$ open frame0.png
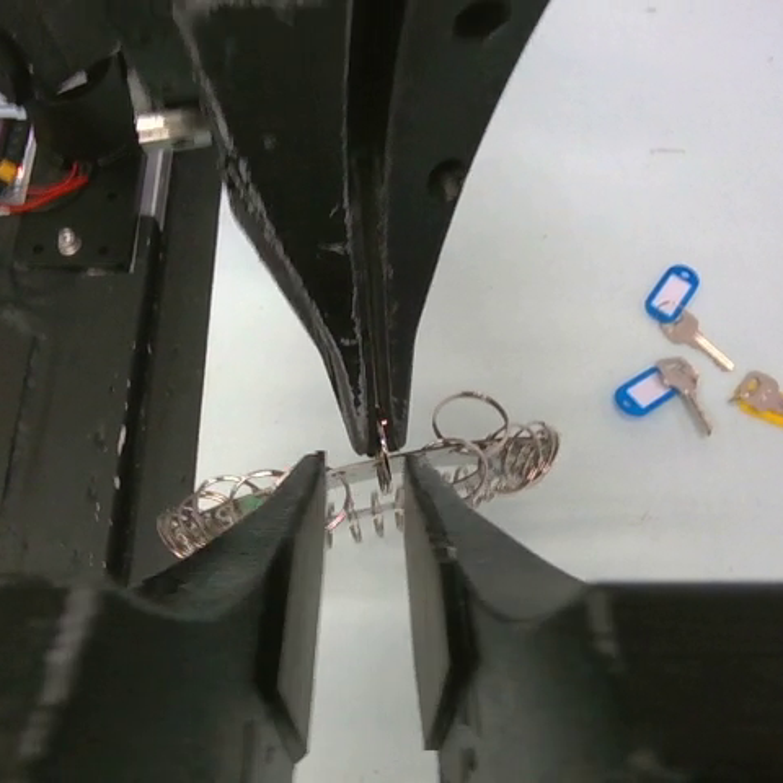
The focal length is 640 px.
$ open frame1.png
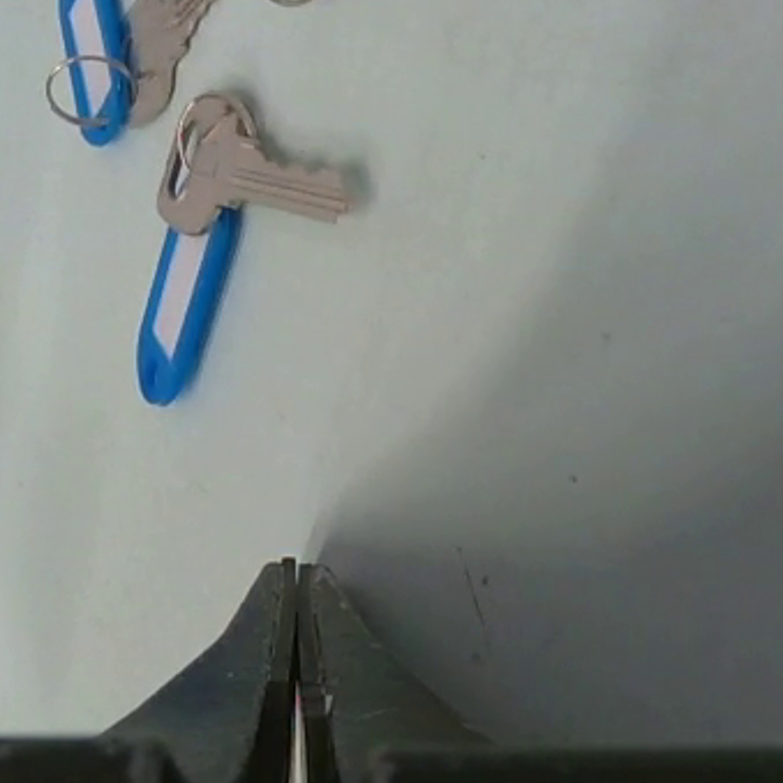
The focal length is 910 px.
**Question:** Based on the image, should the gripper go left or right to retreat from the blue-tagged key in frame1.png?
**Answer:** right

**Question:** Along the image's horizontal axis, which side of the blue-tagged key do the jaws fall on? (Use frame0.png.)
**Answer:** left

